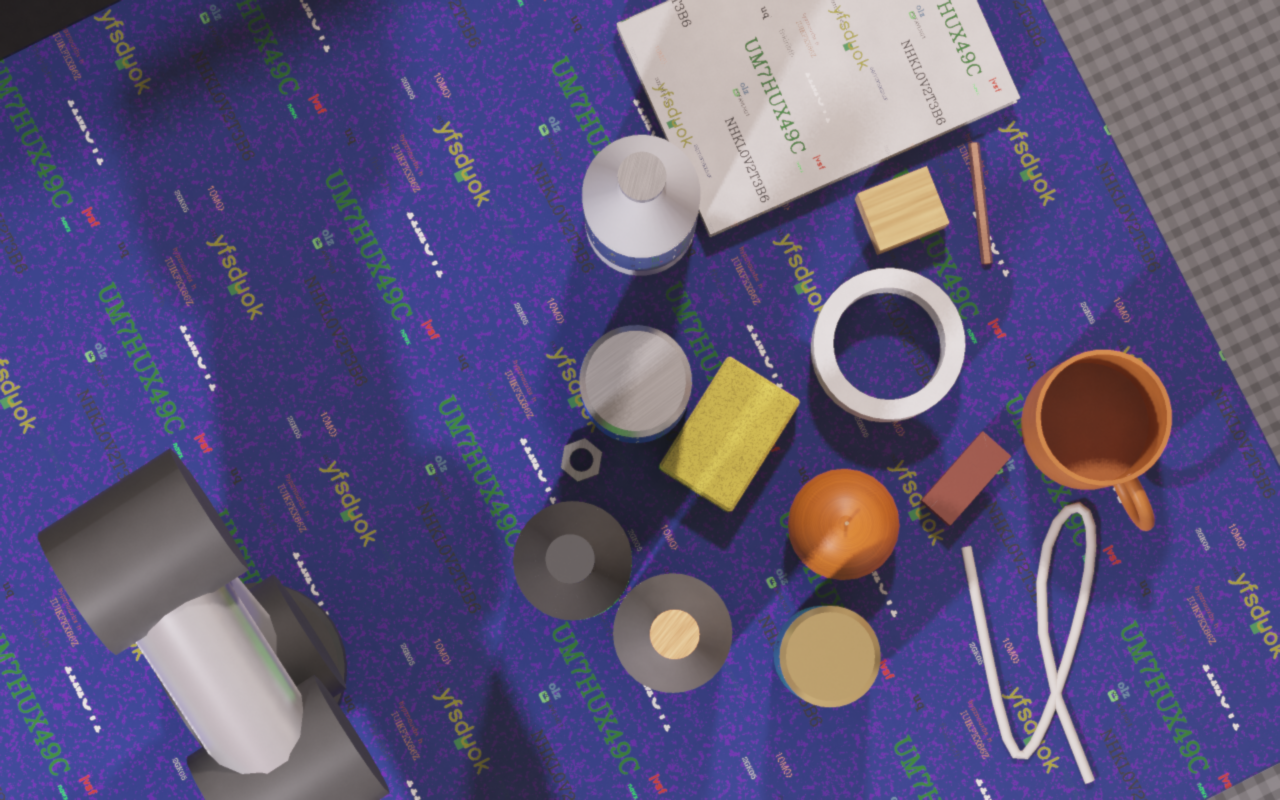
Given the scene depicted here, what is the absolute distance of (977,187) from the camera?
114.09 inches

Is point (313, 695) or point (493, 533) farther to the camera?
point (493, 533)

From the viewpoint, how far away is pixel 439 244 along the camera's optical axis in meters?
2.90

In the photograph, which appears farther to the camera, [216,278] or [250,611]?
[216,278]

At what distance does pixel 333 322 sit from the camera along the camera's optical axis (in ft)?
9.51

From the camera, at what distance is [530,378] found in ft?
9.51

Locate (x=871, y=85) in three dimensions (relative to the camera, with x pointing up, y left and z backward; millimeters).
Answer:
(214, -157, -2884)

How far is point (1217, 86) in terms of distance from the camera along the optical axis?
3.62 meters

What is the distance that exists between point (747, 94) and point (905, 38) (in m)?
0.11

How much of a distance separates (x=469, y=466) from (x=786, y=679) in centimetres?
28.2

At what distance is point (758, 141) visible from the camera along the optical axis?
9.454 ft

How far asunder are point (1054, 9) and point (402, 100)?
89.1cm

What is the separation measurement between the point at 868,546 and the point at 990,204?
25.9 cm

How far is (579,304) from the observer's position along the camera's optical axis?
290.0 cm

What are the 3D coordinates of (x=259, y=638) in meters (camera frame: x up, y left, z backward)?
(-0.149, 0.238, -2.650)

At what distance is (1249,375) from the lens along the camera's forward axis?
11.834 ft
